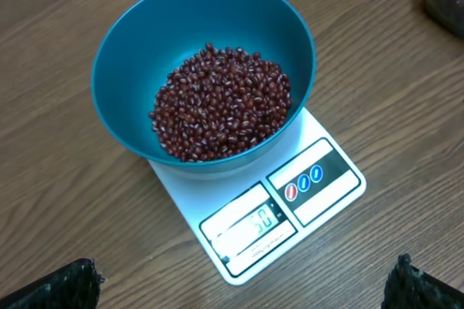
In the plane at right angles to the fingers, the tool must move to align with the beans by 20 mm to the left and 8 mm up.
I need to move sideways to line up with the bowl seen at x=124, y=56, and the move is 103 mm to the left.
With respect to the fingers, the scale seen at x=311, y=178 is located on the right.
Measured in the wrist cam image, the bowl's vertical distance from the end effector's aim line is 45 mm up.
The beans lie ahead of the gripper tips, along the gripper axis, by 188 mm.
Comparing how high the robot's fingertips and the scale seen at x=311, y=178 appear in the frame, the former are lower.
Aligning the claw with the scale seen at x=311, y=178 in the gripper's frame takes 59 mm to the right and 55 mm down.
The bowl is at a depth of 255 mm.
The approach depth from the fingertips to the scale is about 171 mm.
